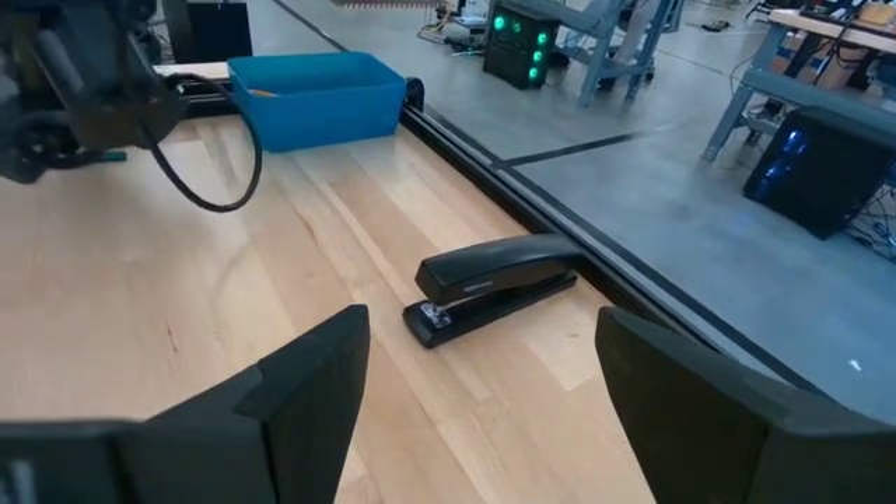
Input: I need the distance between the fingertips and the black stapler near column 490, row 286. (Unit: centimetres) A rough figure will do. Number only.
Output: 22
